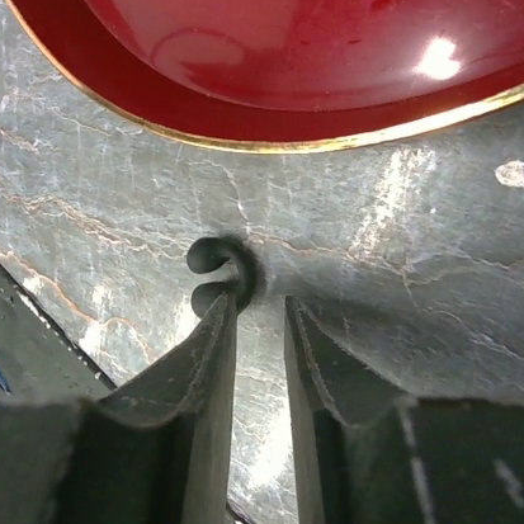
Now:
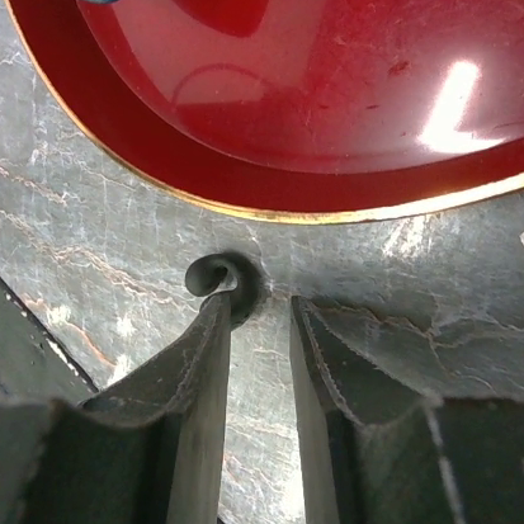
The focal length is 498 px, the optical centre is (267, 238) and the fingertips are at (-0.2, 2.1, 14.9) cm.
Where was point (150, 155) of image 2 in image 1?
[126, 92]
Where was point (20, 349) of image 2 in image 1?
out of view
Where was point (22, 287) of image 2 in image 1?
out of view
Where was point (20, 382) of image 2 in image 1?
out of view
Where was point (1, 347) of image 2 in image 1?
out of view
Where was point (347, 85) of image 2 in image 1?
[328, 20]
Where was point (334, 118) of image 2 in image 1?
[315, 54]
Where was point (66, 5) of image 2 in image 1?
out of view
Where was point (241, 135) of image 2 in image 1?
[220, 75]
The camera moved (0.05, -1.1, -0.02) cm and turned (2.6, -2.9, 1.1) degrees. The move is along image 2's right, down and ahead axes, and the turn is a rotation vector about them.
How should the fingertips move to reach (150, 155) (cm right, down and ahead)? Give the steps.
Match in image 1: (126, 92)
Lens distortion: small
Without the rotation = (126, 92) rotated by (-2.6, 2.9, -1.1) degrees = (152, 120)
Disparity in y = 120 − 155 = -35 px
Pixels from centre = 120 − 238 = -118 px
Depth = (focal length × move down − pixels from centre × move ahead) / disparity = (498 × (-1.1) − (-118) × (-0.02)) / (-35) = (-547.8 − 2.36) / (-35) = -550.16 / (-35) = 15.7 cm
Right of the camera = (x − centre x) × depth / focal length = (150 − 267) × 15.7 / 498 = -3.7 cm
Down from the camera = (y − centre y) × depth / focal length = (155 − 238) × 15.7 / 498 = -2.6 cm
Offset = (right, down, depth) − fingertips = (-3.7, -2.6, 15.7) − (-0.2, 2.1, 14.9) = (-3.5, -4.7, 0.8) cm
Between the fingers? no
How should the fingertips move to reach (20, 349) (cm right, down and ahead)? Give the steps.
Match in image 1: out of view, so can't triangulate
Estimated depth ≈ 28.1 cm
Right of the camera ≈ -14.1 cm
Down from the camera ≈ 6.3 cm
Offset = (right, down, depth) − fingertips = (-14.1, 6.3, 28.1) − (-0.2, 2.1, 14.9) = (-13.9, 4.2, 13.2) cm
Between the fingers? no
